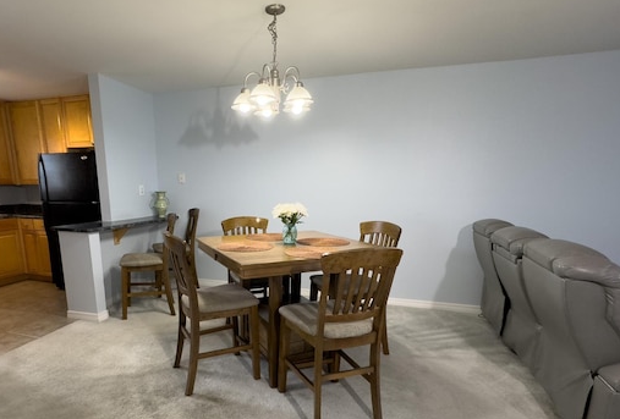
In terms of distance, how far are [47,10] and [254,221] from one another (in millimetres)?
2030

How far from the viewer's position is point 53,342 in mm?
2266

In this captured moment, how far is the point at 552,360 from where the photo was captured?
1842mm

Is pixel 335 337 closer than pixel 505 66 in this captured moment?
Yes

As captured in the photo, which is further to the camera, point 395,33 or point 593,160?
point 593,160

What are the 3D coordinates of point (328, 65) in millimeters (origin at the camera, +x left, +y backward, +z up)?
(-149, -2809, 1324)

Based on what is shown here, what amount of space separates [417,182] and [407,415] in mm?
2010

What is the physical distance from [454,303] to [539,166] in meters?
1.46

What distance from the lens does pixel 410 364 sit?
223cm

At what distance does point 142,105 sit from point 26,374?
8.90 feet

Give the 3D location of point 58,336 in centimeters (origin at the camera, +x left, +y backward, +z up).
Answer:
(206, -236, -103)

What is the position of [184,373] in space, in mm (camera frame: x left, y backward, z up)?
(835, -1984, -1066)

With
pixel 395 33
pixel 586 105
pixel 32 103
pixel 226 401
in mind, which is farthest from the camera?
pixel 32 103

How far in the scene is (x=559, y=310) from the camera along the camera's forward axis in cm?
157

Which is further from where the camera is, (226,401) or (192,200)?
(192,200)

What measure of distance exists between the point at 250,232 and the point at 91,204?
187 cm

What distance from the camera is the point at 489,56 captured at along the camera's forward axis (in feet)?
9.09

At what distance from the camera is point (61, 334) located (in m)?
2.40

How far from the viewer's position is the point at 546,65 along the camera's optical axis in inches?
112

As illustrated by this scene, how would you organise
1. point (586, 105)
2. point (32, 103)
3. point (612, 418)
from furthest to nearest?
point (32, 103), point (586, 105), point (612, 418)

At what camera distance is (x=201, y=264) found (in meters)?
3.65

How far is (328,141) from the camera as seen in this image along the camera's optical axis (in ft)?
10.5

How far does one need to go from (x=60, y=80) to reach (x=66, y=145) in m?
0.96
